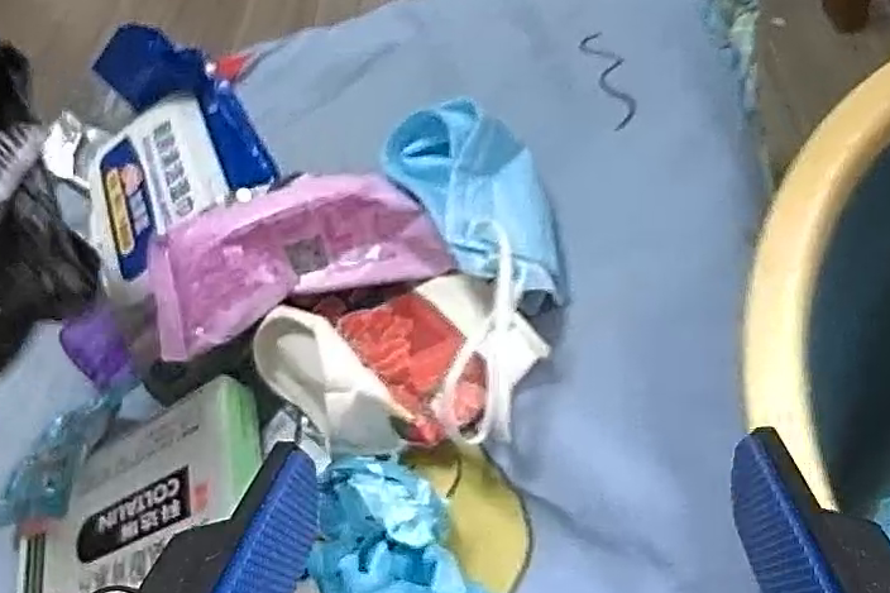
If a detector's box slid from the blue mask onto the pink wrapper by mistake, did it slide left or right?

left

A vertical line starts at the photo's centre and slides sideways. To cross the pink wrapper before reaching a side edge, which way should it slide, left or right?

left

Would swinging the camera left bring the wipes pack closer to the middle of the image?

yes

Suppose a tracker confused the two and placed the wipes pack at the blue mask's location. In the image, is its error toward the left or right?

right

